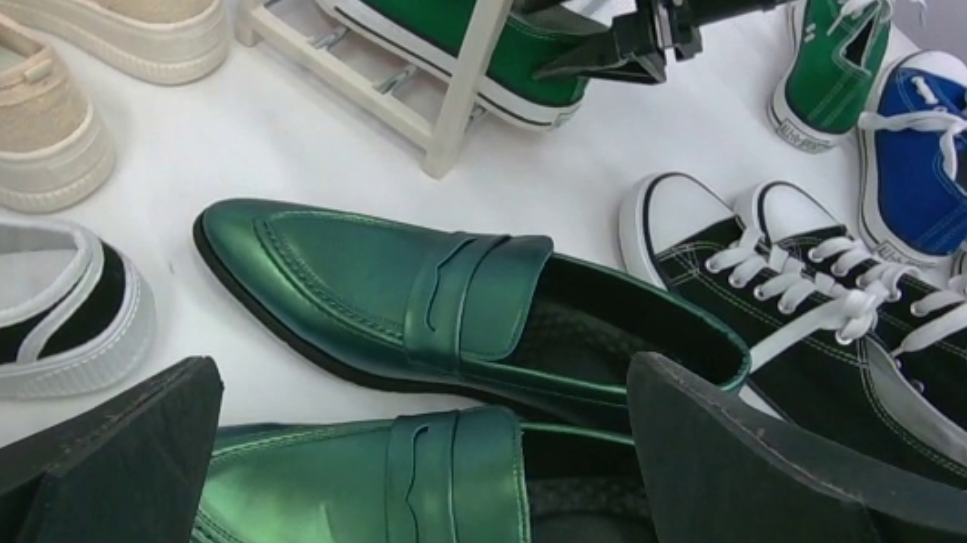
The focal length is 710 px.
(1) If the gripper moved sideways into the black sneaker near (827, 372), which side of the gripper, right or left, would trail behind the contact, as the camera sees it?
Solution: left
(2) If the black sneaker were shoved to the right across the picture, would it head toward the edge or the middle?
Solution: the edge
